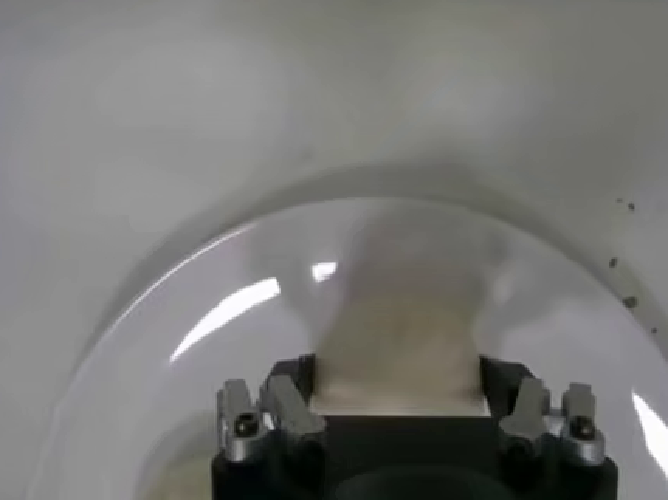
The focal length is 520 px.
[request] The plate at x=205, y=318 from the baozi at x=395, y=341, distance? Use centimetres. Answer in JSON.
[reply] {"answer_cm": 9.2}
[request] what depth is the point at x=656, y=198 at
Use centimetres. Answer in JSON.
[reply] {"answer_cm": 25.6}
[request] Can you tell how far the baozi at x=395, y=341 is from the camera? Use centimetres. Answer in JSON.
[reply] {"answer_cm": 24.5}
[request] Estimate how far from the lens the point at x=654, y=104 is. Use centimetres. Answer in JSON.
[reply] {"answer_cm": 26.0}
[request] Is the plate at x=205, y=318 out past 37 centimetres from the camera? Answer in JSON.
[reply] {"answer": false}
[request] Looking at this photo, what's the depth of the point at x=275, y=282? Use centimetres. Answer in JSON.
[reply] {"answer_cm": 25.2}
